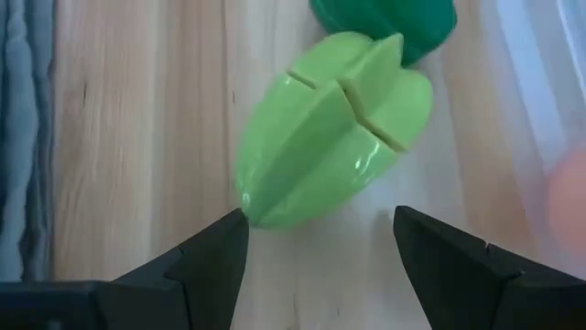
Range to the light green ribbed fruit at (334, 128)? I'd say 9.0 cm.
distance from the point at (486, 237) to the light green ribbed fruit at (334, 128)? That's roughly 8.2 cm.
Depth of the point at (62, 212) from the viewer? Roughly 12.9 cm.
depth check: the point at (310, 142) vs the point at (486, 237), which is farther The point at (486, 237), it's more distant.
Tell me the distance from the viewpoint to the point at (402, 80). Around 9.9 cm.
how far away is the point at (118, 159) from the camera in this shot About 13.3 cm from the camera.
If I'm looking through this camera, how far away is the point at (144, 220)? It's about 12.7 cm away.
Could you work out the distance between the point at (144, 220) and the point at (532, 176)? Around 16.5 cm.
